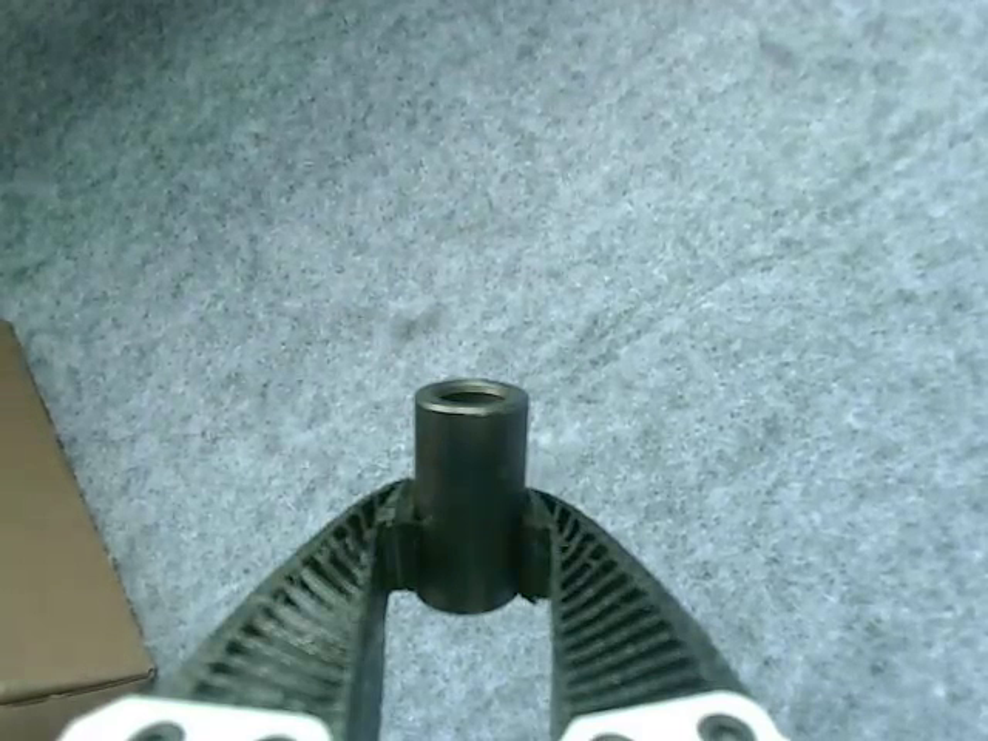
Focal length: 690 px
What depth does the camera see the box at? 19 centimeters, roughly.
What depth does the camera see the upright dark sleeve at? 10 centimeters, roughly.
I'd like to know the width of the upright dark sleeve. My estimate is 2 centimeters.
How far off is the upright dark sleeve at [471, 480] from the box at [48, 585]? They're about 16 centimeters apart.
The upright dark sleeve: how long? Best guess, 4 centimeters.
